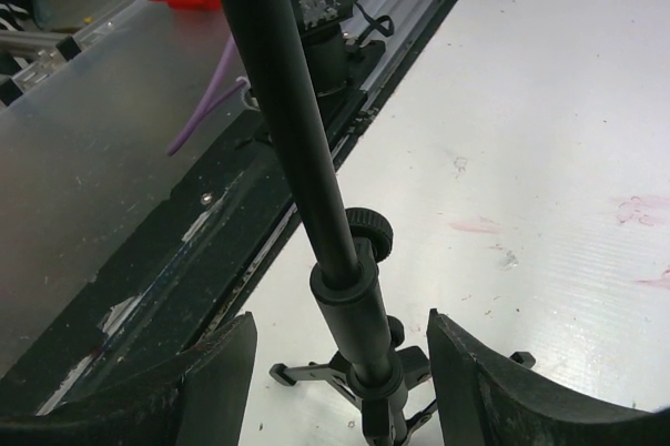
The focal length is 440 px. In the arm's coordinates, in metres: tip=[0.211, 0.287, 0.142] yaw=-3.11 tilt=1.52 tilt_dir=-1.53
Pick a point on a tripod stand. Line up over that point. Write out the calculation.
Tripod stand: at (373, 374)
Where the gripper would land: (340, 326)
Error right in the picture ≈ 0.009 m
Error up in the picture ≈ -0.011 m
Picture right, in the arm's axes = (cos(yaw), sin(yaw)) = (cos(-3.11), sin(-3.11)) = (-1.000, -0.032)
Picture up, in the arm's axes = (-sin(yaw), cos(yaw)) = (0.032, -1.000)
Move = error right * picture right + error up * picture up = 0.009 * (-1.000, -0.032) + (-0.011) * (0.032, -1.000) = (-0.009, 0.011) m
Goal = tip + move = (0.211, 0.287) + (-0.009, 0.011) = (0.202, 0.298) m
Length of the move = sqrt((-0.009)^2 + 0.011^2) = 0.014 m
Already lined up (within 0.02 m)? 0.014 < 0.02, so yes
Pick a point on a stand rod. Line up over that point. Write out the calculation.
Stand rod: at (262, 24)
Where the gripper would land: (340, 326)
Error right in the picture ≈ 0.007 m (as if seen from straight overhead; perspective puts the point's pixel left of the landing spot)
Error up in the picture ≈ -0.002 m
Picture right, in the arm's axes = (cos(yaw), sin(yaw)) = (cos(-3.11), sin(-3.11)) = (-1.000, -0.032)
Picture up, in the arm's axes = (-sin(yaw), cos(yaw)) = (0.032, -1.000)
Move = error right * picture right + error up * picture up = 0.007 * (-1.000, -0.032) + (-0.002) * (0.032, -1.000) = (-0.007, 0.002) m
Goal = tip + move = (0.211, 0.287) + (-0.007, 0.002) = (0.204, 0.289) m
Length of the move = sqrt((-0.007)^2 + 0.002^2) = 0.007 m
Already lined up (within 0.02 m)? 0.007 < 0.02, so yes
